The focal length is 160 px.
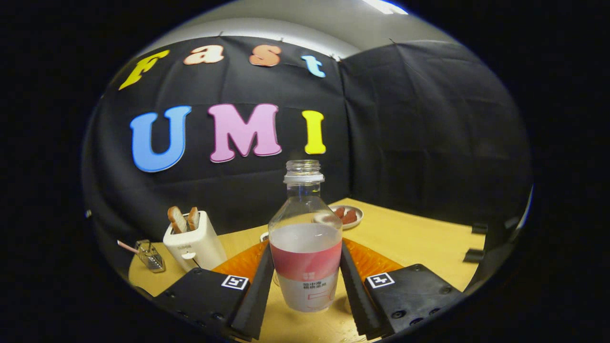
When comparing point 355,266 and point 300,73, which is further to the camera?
point 300,73

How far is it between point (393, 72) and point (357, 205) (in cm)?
113.1

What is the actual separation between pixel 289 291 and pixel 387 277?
0.093 meters

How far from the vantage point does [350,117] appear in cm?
111.0

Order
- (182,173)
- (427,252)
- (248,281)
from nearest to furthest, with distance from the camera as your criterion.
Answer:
(248,281)
(427,252)
(182,173)

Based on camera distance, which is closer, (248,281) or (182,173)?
(248,281)

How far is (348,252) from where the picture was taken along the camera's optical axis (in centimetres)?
11.4

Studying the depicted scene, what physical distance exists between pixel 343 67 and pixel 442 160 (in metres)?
1.227

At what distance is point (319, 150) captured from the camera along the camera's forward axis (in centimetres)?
93.1

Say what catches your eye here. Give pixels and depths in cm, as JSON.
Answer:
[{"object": "bottle", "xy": [305, 247], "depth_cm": 9.9}, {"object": "toaster", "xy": [193, 240], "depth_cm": 23.1}, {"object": "table", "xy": [405, 238], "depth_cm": 39.8}, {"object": "orange mat", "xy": [367, 259], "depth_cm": 9.7}]

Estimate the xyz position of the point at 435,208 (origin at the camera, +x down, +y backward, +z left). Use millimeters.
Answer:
(234, -754, -819)

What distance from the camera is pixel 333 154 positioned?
1013mm

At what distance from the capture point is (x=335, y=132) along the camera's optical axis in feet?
3.374

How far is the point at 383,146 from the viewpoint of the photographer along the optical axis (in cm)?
100.6

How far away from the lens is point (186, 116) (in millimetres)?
455

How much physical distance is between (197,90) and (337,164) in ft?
3.213

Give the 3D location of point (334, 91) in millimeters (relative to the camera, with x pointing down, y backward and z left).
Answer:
(-764, -1029, -195)

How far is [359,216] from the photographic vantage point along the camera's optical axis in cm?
60.2
